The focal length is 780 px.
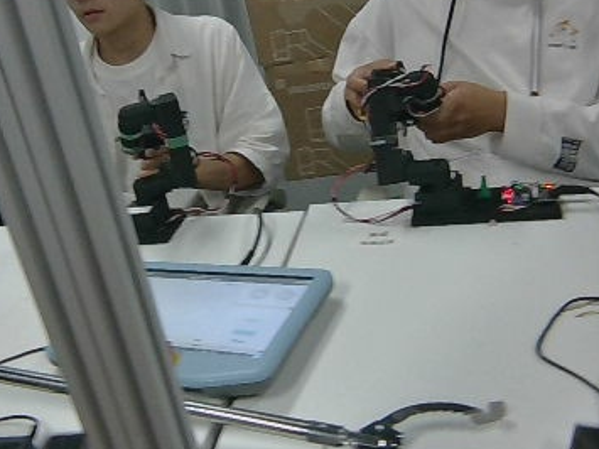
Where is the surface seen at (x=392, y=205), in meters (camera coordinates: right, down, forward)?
(0.135, -0.029, 1.156)

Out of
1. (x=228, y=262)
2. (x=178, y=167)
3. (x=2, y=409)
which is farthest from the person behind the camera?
(x=178, y=167)

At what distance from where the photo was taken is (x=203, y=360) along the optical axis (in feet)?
2.77

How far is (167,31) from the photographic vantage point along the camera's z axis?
5.013 ft

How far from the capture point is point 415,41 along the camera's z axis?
1394 millimetres

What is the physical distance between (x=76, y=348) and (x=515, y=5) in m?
1.11

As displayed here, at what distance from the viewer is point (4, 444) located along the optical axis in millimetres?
780

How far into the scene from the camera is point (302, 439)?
2.405ft

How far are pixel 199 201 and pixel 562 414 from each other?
80.4cm

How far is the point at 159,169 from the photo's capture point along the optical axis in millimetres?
1191

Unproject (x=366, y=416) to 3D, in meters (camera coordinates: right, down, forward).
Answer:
(0.065, 0.184, 0.776)

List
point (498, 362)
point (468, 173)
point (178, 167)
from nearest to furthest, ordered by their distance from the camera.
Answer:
point (498, 362) < point (178, 167) < point (468, 173)

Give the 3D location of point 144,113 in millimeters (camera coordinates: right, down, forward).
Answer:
(-230, -164, 1147)

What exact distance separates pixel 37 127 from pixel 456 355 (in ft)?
1.85

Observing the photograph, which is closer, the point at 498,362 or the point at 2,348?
the point at 498,362

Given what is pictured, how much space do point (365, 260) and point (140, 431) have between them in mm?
591

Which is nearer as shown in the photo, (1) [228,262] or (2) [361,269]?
(2) [361,269]

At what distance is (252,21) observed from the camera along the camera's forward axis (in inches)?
111.94

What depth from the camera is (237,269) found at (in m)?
1.00

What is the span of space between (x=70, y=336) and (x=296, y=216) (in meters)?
0.74

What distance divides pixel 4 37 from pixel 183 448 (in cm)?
26.4

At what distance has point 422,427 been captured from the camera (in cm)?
75.0

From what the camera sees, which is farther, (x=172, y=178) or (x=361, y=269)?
(x=172, y=178)
